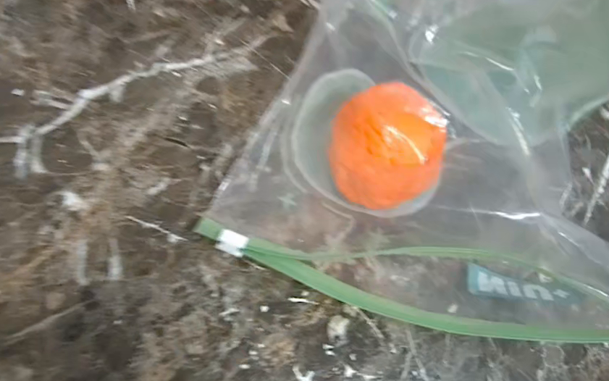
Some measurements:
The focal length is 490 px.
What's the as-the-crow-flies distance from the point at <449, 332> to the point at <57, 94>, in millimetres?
about 275 mm
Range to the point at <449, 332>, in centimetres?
about 29.5 cm
